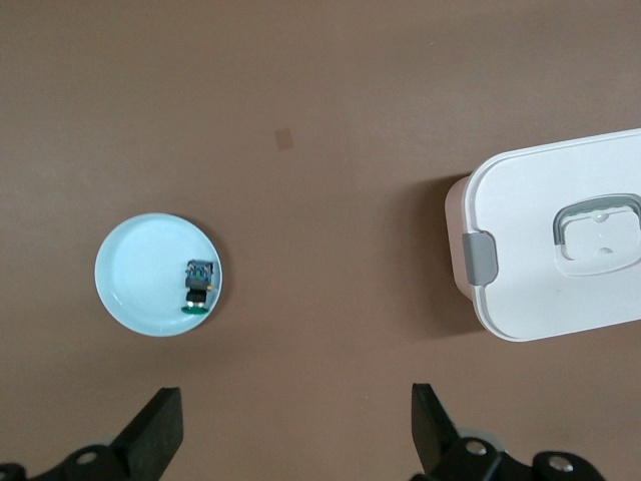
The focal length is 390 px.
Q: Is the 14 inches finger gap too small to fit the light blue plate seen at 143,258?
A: no
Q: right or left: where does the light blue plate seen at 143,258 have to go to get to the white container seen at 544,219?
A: right
